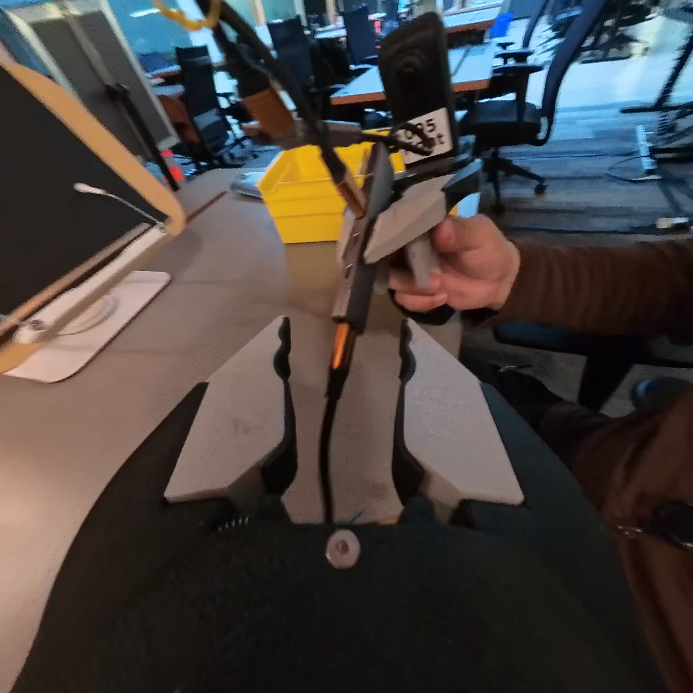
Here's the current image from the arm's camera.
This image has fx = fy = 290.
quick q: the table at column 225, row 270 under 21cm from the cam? No.
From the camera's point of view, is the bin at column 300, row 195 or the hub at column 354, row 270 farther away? The bin is more distant.
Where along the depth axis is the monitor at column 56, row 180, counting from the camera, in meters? About 0.340m from the camera.
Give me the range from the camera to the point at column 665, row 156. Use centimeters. It's 211.0cm away.
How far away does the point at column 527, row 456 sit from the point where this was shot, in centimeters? Maybe 6.9cm.
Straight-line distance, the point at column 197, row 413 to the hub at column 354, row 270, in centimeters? Close to 9.1cm.
